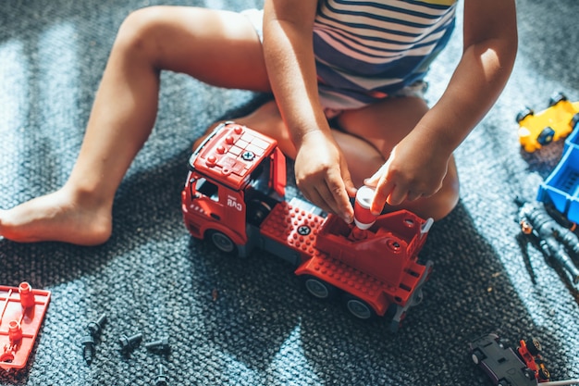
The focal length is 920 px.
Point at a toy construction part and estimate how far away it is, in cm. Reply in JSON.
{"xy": [363, 207], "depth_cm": 84.7}
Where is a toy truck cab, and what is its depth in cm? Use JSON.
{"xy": [232, 185], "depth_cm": 89.6}
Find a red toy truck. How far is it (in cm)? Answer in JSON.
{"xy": [301, 228], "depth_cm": 95.5}
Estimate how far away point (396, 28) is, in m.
0.932
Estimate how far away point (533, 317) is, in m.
0.958
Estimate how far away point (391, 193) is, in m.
0.832
